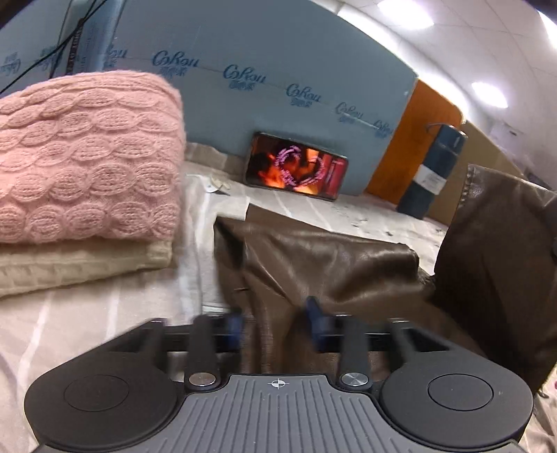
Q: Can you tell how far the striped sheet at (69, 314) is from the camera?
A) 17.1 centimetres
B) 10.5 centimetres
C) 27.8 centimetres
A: B) 10.5 centimetres
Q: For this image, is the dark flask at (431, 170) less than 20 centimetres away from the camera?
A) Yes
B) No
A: B) No
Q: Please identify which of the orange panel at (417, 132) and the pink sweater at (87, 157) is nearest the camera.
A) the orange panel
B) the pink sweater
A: B) the pink sweater
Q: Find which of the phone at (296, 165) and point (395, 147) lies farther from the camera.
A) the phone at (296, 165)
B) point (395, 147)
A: B) point (395, 147)
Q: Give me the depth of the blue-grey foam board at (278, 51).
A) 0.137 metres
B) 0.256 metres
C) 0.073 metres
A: B) 0.256 metres
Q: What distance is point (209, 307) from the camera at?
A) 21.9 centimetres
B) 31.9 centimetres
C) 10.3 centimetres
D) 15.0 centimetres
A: D) 15.0 centimetres
